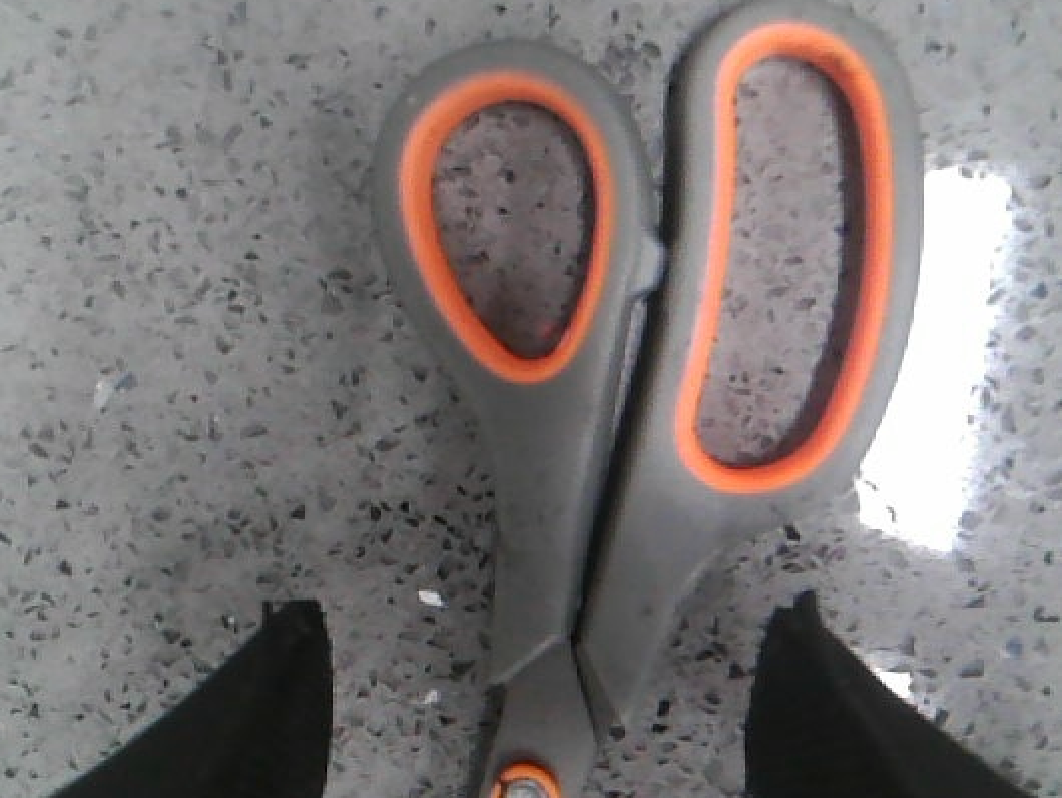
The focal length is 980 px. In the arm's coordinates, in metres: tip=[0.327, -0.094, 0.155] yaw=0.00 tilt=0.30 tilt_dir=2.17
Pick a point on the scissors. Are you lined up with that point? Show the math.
Scissors: pixel (618, 506)
Spot straight below the gripper: (573, 598)
Gap right in the image ~ 0.006 m
Gap up in the image ~ 0.014 m
Image right, in the arm's axes = (cos(yaw), sin(yaw)) = (cos(0.00), sin(0.00)) = (1.000, 0.000)
Image up, in the arm's axes = (-sin(yaw), cos(yaw)) = (0.000, 1.000)
Move = gap right * image right + gap up * image up = 0.006 * (1.000, 0.000) + 0.014 * (0.000, 1.000) = (0.006, 0.014) m
Goal = tip + move = (0.327, -0.094) + (0.006, 0.014) = (0.333, -0.080) m
Distance to move = sqrt(0.006**2 + 0.014**2) = 0.015 m
Lined up (within 0.02 m)? 0.015 < 0.02, so yes
